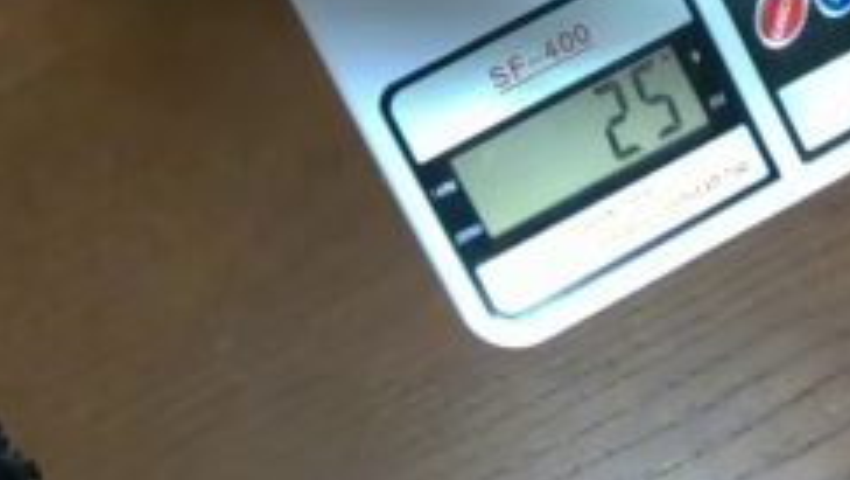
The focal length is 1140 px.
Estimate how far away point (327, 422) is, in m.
0.247
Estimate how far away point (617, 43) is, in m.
0.236
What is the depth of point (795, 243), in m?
0.258
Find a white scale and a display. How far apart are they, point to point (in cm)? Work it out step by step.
White scale: pixel (634, 43), depth ~ 23.7 cm
Display: pixel (634, 113), depth ~ 23.8 cm
Offset in the image plane ~ 1.5 cm
Depth offset = 23.8 - 23.7 = 0.1 cm
Distance = sqrt(offset in the image plane**2 + depth offset**2) = sqrt(1.5**2 + 0.1**2) = 1.5 cm
